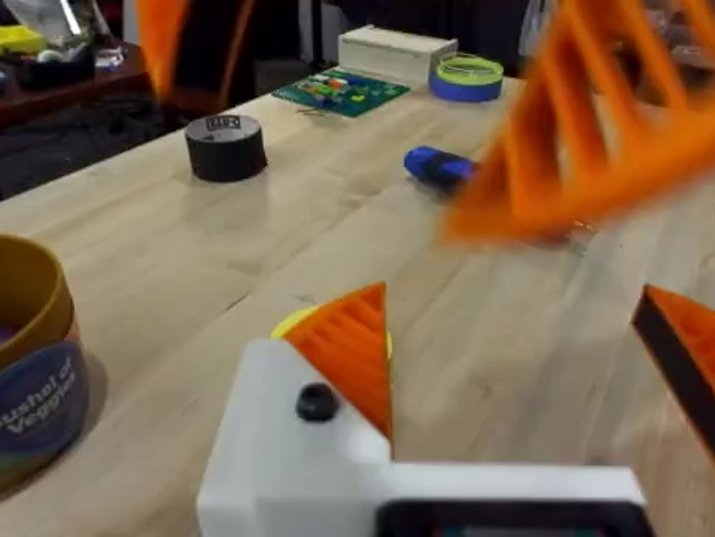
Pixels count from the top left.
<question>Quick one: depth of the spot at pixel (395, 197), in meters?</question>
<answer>Around 0.600 m</answer>
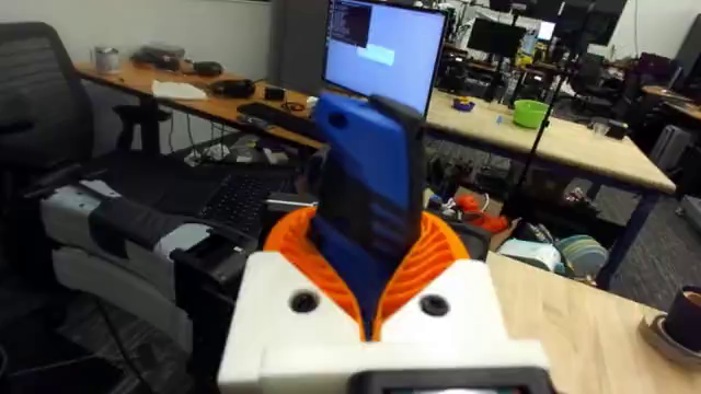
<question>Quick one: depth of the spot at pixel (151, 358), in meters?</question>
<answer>Around 1.451 m</answer>
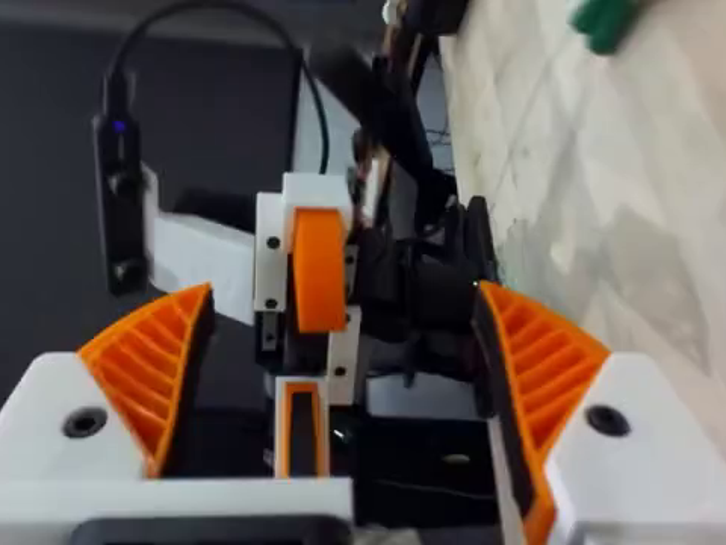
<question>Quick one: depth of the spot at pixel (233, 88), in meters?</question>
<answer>Around 3.141 m</answer>
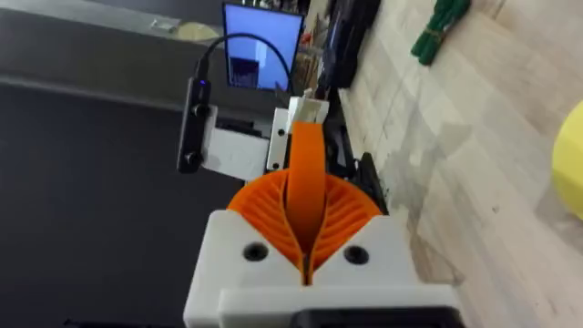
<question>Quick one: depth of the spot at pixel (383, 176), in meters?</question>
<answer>Around 0.544 m</answer>
